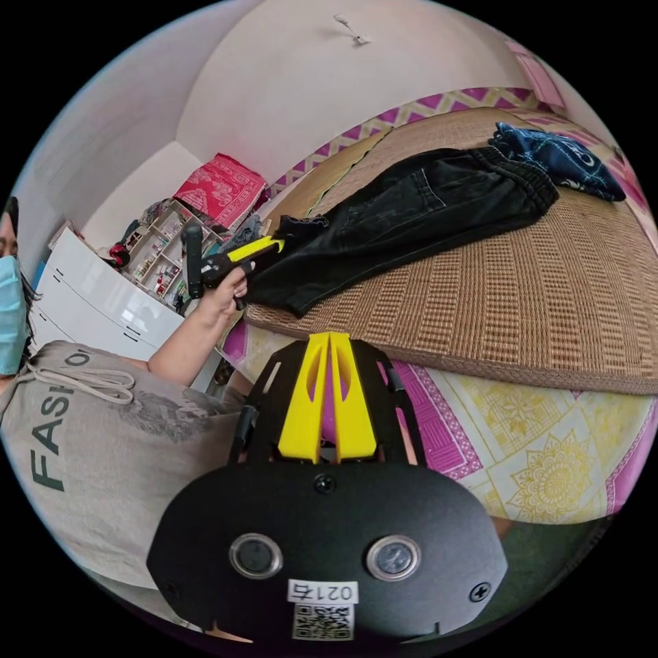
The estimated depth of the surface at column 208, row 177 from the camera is 8.3 ft.
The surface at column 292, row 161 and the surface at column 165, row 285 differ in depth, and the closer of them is the surface at column 292, row 161.
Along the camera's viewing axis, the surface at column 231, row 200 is 9.5 ft out.
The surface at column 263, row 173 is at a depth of 9.5 ft.
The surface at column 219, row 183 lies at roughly 8.8 ft from the camera.
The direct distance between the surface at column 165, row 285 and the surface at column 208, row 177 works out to 7.6 ft.
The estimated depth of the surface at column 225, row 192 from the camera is 9.2 ft.
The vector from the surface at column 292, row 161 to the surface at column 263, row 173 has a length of 2.5 ft.
